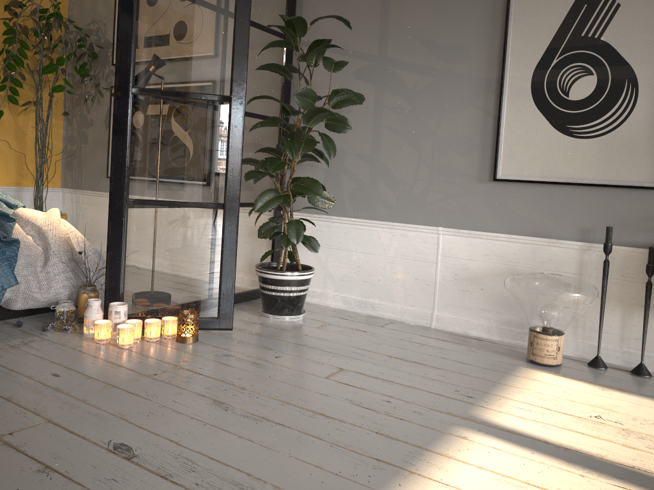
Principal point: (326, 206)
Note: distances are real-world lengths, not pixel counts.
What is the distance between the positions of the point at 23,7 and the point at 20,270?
2.74m

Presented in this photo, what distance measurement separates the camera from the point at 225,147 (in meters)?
2.91

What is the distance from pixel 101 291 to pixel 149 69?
132cm

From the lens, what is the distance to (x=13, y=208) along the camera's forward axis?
320cm

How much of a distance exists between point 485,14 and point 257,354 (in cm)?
223

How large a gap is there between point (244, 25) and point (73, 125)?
3.14 metres

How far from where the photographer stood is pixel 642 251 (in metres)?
2.75

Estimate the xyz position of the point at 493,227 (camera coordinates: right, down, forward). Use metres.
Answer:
(0.93, 0.12, 3.17)

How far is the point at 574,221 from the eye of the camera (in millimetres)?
2944

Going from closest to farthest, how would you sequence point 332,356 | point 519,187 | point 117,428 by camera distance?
point 117,428, point 332,356, point 519,187

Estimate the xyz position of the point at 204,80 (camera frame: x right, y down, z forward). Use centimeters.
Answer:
(-62, -64, 287)

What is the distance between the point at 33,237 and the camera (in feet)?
10.0

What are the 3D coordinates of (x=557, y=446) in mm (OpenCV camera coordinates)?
(759, 794, 1862)

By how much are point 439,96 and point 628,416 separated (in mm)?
1939

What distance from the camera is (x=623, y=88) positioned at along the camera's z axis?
2.80 m

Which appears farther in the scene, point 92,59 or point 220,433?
point 92,59

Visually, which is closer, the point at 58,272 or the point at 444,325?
the point at 58,272

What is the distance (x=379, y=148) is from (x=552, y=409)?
1.87 m

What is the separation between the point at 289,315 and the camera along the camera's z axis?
3.30 m

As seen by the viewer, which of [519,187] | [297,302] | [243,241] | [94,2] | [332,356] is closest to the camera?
[332,356]

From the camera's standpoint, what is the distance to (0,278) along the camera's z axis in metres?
2.70

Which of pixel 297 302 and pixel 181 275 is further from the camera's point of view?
pixel 297 302

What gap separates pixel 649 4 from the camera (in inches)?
108
